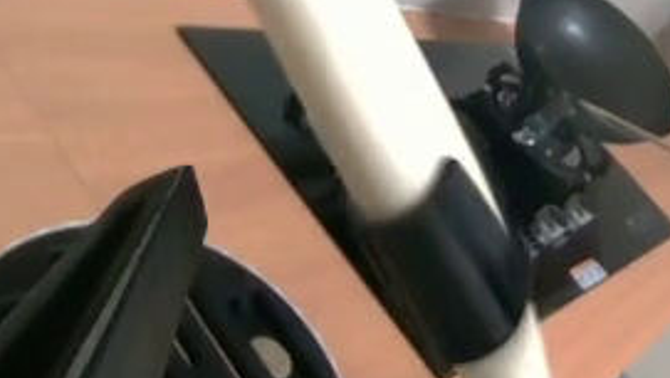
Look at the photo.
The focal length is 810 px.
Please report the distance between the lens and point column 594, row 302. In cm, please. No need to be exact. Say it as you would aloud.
eighty-six centimetres

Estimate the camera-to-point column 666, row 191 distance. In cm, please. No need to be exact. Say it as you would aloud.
one hundred twenty centimetres

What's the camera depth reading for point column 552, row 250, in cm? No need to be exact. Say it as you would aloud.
eighty-seven centimetres

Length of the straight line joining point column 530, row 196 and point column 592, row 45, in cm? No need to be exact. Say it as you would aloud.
thirty-two centimetres

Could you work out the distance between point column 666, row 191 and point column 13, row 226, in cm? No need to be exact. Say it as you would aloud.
ninety-seven centimetres

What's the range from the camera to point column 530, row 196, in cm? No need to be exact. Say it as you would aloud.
ninety-one centimetres

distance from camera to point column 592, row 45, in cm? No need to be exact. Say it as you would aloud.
one hundred eleven centimetres

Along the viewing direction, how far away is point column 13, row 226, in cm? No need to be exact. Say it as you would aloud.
fifty-four centimetres

